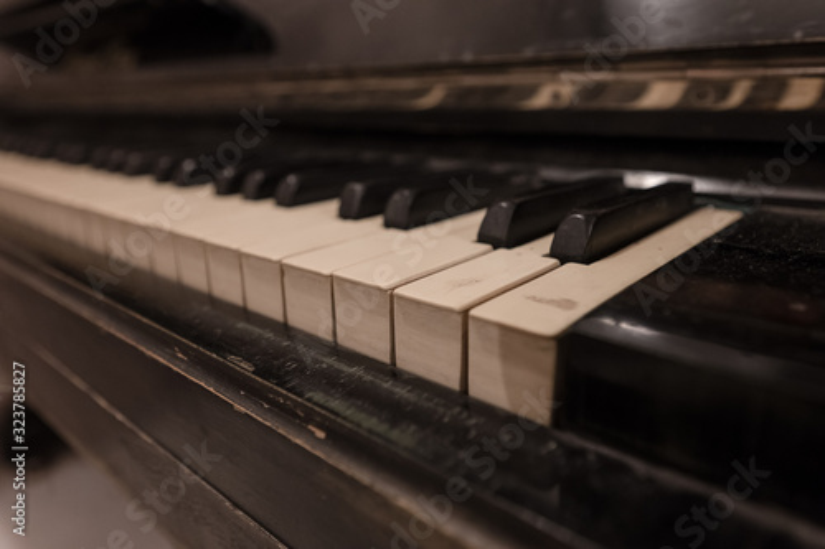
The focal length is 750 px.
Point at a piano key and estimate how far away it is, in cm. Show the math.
Pixel: (556, 307)
Endpoints: (467, 386), (735, 211)
Size in the image = √((735 - 467)² + (386 - 211)²) = 320 px
Physical size ≈ 8.8 cm
Depth = focal length × physical size / size in the image = 750 × 8.8 / 320 = 20.6 cm
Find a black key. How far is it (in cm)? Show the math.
Pixel: (452, 197)
Endpoints: (385, 213), (545, 182)
Size in the image = √((545 - 385)² + (213 - 182)²) = 163 px
Physical size ≈ 6.7 cm
Depth = focal length × physical size / size in the image = 750 × 6.7 / 163 = 30.8 cm
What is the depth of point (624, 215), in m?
0.25
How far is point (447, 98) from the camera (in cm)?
34.9
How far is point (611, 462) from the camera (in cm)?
19.2
